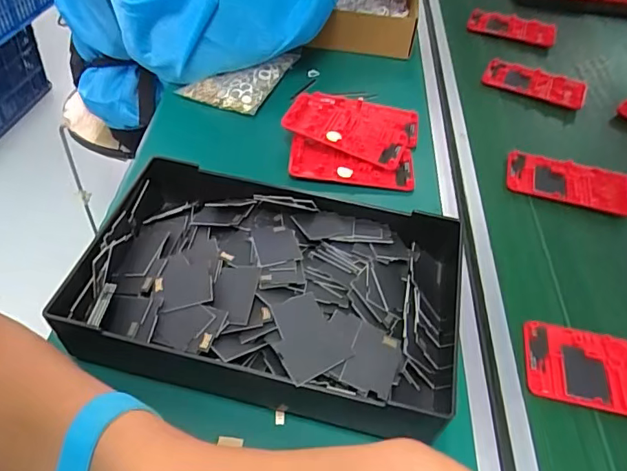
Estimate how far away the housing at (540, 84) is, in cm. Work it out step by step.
Endpoints: (485, 69), (585, 98)
Actual size: about 13.4 cm
Size in pixels = sqrt((585 - 485)^2 + (98 - 69)^2) = 104 px
Focal length: about 500 px
Distance from the camera = focal length * actual size / size in pixels = 500 * 13.4 / 104 = 64.4 cm
